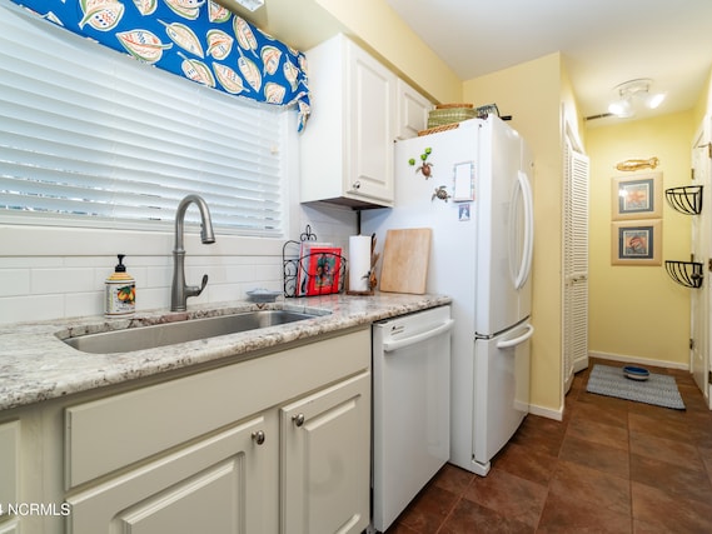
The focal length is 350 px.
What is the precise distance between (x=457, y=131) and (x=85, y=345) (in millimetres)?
1854

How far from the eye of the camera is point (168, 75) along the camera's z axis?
4.76ft

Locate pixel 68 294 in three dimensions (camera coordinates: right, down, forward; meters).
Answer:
(-0.96, 0.09, 1.15)

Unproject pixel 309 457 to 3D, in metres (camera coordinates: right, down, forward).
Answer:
(-0.14, 0.58, 1.06)

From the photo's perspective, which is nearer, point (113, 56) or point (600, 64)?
point (113, 56)

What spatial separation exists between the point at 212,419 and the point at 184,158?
1152 millimetres

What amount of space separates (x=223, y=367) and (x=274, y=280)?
37.8 inches

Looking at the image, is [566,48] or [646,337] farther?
[646,337]

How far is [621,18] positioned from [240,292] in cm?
270

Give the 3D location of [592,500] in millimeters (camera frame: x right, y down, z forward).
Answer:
(1087, 1075, 1580)

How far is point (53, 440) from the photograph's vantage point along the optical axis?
0.61 meters

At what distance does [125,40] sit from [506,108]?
2416 mm

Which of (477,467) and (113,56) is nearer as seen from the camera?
(113,56)

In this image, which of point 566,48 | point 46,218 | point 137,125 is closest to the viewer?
point 46,218

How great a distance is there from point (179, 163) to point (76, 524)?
1279mm

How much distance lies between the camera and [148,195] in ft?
4.56

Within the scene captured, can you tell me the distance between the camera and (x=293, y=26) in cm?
169

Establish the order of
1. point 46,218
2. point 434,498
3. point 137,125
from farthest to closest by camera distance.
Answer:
point 434,498, point 137,125, point 46,218

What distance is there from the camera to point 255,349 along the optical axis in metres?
0.90

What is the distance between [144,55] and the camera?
50.2 inches

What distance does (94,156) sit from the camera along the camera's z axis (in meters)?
1.25

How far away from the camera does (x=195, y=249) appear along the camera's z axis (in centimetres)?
148

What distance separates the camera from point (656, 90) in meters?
2.99
